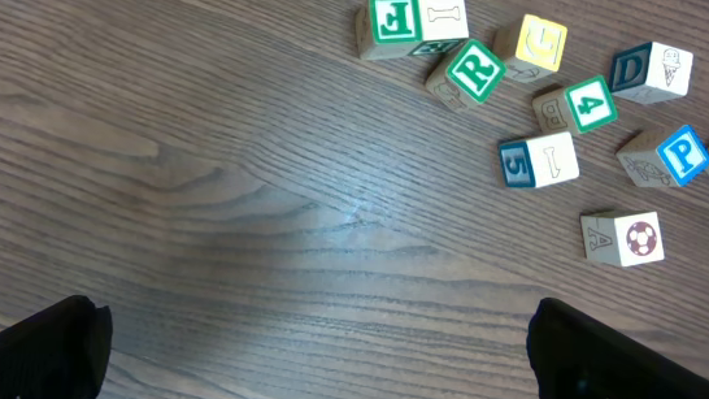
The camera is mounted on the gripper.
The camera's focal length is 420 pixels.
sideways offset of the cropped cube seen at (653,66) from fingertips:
right 22.5 centimeters
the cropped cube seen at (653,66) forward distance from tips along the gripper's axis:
20.1 centimeters
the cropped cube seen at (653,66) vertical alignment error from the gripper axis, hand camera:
up 1.6 centimeters
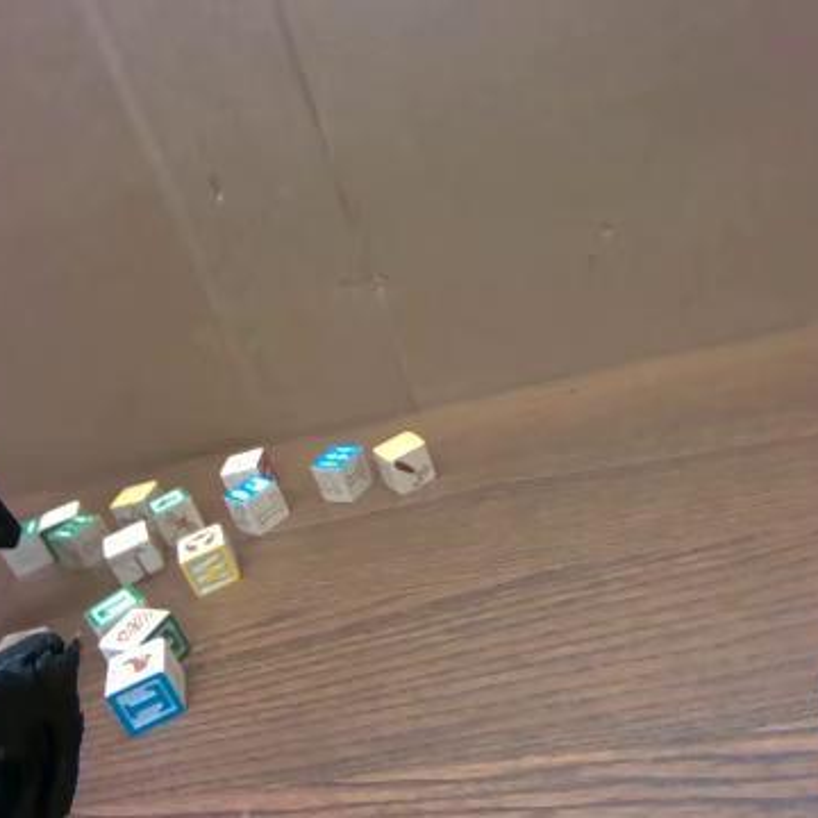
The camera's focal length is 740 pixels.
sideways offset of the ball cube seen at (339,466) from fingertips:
left 9.8 centimeters
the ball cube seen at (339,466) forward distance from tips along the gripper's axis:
38.9 centimeters
